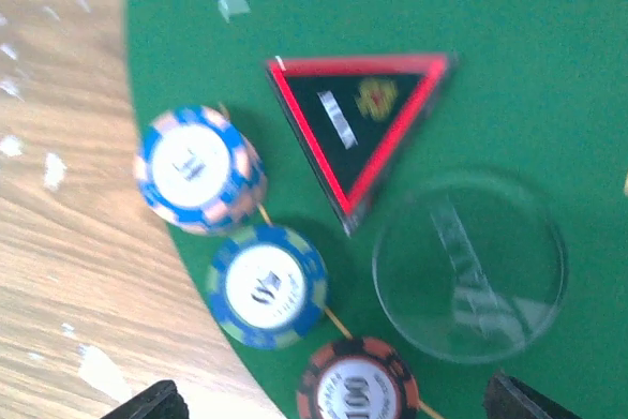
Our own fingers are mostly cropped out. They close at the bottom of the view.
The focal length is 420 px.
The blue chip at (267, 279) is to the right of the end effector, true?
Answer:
Nope.
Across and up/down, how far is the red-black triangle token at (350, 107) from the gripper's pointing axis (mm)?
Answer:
Right 5 mm, up 55 mm.
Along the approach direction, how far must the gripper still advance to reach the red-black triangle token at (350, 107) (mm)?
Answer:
77 mm.
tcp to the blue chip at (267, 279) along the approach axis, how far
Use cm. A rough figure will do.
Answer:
5 cm.
